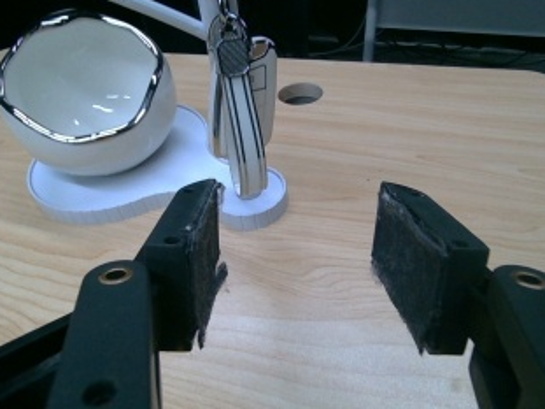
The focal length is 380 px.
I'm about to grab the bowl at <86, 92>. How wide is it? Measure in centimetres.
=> It measures about 12.6 cm.
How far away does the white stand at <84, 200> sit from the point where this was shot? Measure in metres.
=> Depth: 0.308 m.
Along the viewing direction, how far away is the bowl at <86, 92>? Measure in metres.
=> That's 0.347 m.
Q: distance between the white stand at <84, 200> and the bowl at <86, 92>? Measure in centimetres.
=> They're about 10.8 cm apart.
